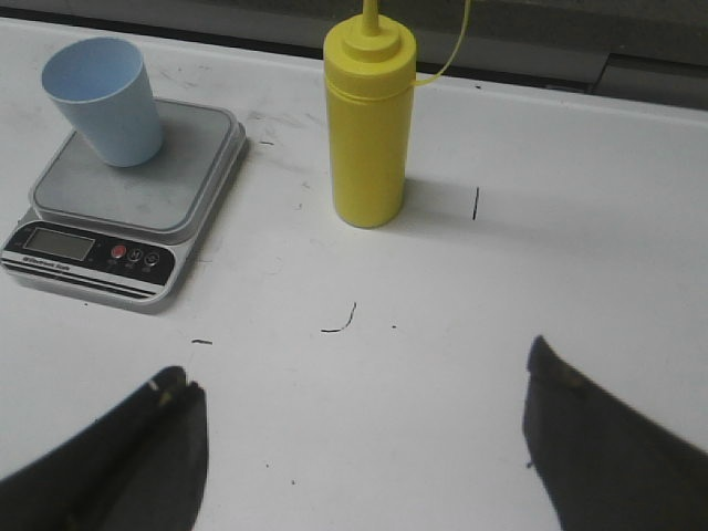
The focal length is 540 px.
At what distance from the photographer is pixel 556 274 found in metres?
0.452

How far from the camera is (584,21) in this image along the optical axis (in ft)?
1.632

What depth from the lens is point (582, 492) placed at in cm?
9.0

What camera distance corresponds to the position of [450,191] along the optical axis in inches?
19.79

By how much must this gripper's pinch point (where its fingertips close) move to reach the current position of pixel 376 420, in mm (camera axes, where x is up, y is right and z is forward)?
(-87, 15, 269)

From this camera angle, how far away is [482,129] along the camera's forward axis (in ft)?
1.789

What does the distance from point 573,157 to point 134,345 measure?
16.70 inches

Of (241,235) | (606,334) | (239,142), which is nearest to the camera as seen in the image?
(606,334)

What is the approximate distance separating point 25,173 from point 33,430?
25.3cm

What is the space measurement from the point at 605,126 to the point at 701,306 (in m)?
0.203

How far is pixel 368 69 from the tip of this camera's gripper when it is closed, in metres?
0.269

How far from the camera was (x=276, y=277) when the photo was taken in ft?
1.477

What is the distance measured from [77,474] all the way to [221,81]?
56.3 cm

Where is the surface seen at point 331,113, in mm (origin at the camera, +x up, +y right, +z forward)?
(98, -14, 383)

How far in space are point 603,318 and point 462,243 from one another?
124 mm

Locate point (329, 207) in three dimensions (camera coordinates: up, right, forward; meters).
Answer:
(0.041, -0.019, 0.491)

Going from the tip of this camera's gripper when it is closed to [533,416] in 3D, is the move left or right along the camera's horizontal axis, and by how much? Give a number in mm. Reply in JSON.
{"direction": "right", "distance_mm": 33}

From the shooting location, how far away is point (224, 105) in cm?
56.4

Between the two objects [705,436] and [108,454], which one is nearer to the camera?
[108,454]

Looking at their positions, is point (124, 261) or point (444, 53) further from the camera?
point (444, 53)

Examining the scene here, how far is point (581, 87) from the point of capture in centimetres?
57.7

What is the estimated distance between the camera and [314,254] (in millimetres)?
463

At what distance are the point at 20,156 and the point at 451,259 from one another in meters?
0.419

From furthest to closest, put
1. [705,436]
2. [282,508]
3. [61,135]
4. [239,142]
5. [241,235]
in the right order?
[61,135] > [239,142] > [241,235] > [705,436] > [282,508]

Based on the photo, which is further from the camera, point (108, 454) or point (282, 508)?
point (282, 508)

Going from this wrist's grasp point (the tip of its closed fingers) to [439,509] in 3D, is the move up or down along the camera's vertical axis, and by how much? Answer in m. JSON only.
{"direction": "down", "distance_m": 0.134}

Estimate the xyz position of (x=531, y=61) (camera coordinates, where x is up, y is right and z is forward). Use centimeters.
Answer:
(19.6, 18.5, 56.2)
